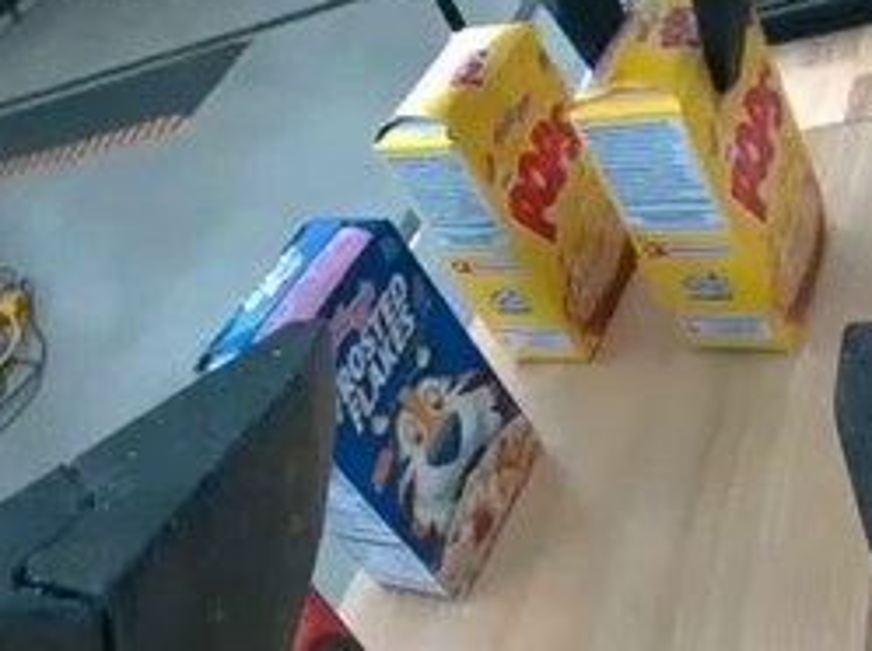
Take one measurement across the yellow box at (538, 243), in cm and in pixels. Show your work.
Actual span ≈ 13.5 cm
Endpoints: (441, 57), (595, 351)
Span in pixels = √((595 − 441)² + (351 − 57)²) = 332 px
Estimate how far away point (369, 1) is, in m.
3.509
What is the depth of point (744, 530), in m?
0.366
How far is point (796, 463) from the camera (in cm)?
37.8
